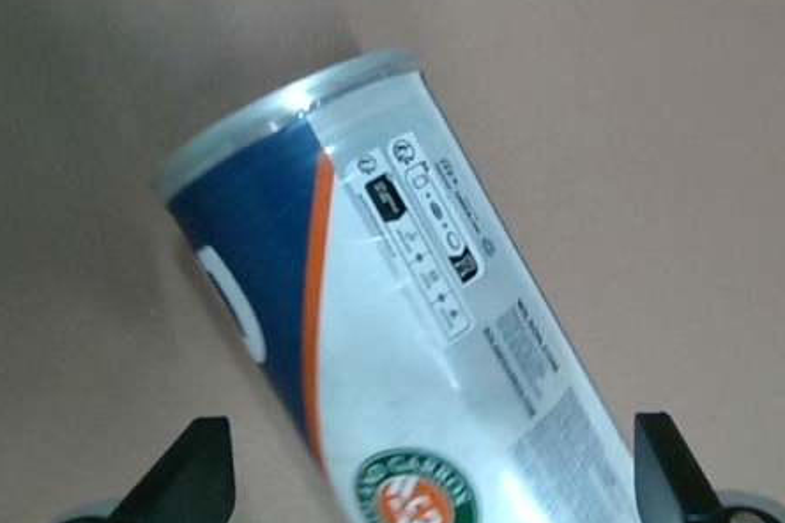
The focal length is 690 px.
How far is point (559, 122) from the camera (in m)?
0.246
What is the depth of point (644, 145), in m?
0.254
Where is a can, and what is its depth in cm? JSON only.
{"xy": [340, 223], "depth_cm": 14.9}
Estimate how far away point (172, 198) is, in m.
0.158
